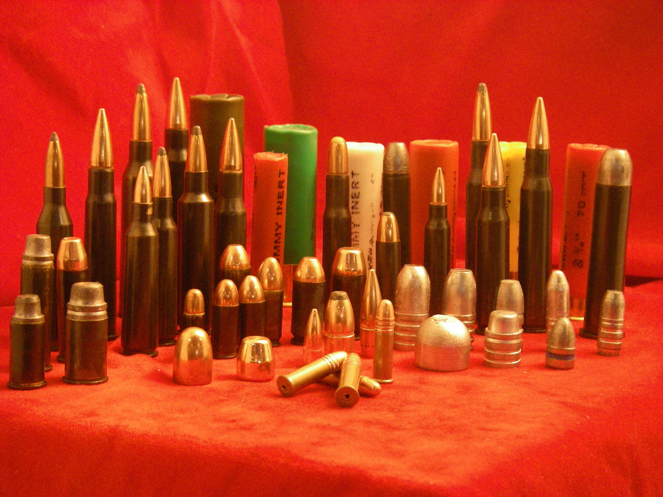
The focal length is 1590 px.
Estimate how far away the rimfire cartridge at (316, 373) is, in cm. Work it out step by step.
Edge pixels: (278, 389), (347, 354)
Actual size ≈ 2.3 cm
Size in the image = √((347 - 278)² + (389 - 354)²) = 77 px
Distance = focal length × actual size / size in the image = 1590 × 2.3 / 77 = 47.5 cm
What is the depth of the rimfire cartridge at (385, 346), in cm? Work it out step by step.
Edge pixels: (385, 299), (383, 383)
Actual size ≈ 2.5 cm
Size in the image = √((385 - 383)² + (383 - 299)²) = 84 px
Distance = focal length × actual size / size in the image = 1590 × 2.5 / 84 = 47.3 cm
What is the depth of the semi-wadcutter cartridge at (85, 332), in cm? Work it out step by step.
Edge pixels: (85, 281), (85, 384)
Actual size ≈ 3.0 cm
Size in the image = 384 - 281 = 103 px
Distance = focal length × actual size / size in the image = 1590 × 3.0 / 103 = 46.3 cm
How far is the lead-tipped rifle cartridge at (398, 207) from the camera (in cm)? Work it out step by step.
Edge pixels: (402, 142), (401, 265)
Actual size ≈ 4.6 cm
Size in the image = √((402 - 401)² + (265 - 142)²) = 123 px
Distance = focal length × actual size / size in the image = 1590 × 4.6 / 123 = 59.5 cm
